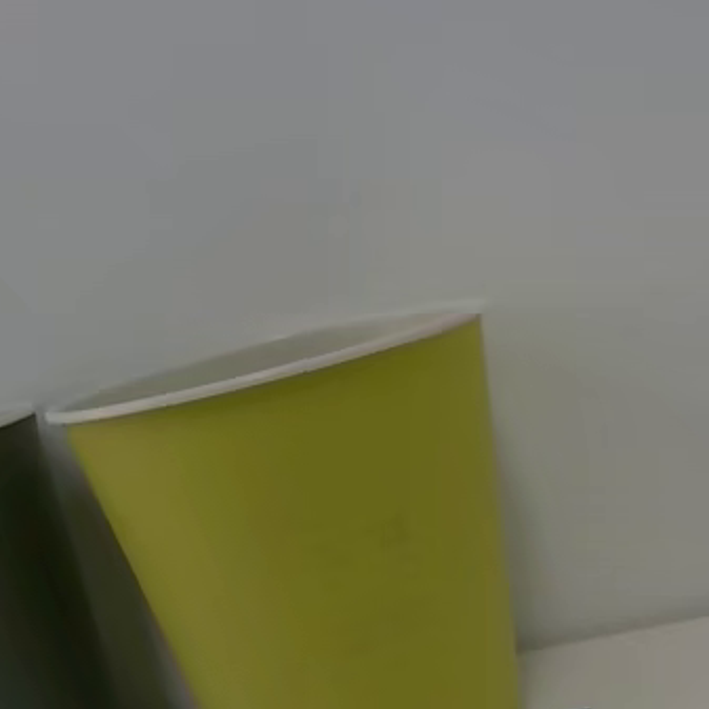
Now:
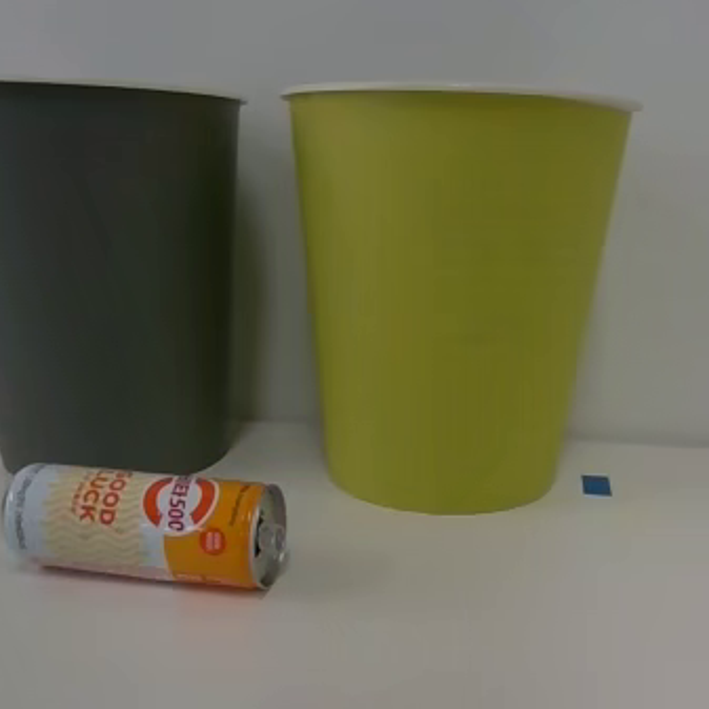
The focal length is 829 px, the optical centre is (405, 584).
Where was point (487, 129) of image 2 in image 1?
[287, 416]
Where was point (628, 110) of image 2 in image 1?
[473, 318]
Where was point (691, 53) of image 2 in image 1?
[544, 204]
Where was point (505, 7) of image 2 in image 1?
[315, 215]
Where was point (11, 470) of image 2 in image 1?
out of view
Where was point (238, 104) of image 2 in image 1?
[29, 419]
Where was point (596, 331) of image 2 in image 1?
[532, 524]
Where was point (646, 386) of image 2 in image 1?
[610, 567]
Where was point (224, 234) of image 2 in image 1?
[52, 563]
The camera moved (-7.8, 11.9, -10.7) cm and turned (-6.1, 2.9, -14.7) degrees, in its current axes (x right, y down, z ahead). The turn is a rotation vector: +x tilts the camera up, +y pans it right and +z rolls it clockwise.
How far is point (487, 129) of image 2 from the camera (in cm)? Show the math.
In image 1: (287, 416)
Lens distortion: small
With the camera's turn undone = (287, 416) rotated by (6.1, -2.9, 14.7) degrees = (300, 290)
Parallax in x = 300 - 487 = -187 px
Pixels from centre = 300 - 405 = -105 px
Depth = (focal length * move right - pixels from centre * move ahead) / parallax = (829 * (-7.8) - (-105) * (-10.7)) / (-187) = (-6466.2 - 1123.5) / (-187) = -7589.7 / (-187) = 40.6 cm
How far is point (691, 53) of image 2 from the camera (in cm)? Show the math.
In image 1: (544, 204)
Lens distortion: too large to triangulate
Depth ≈ 53.8 cm
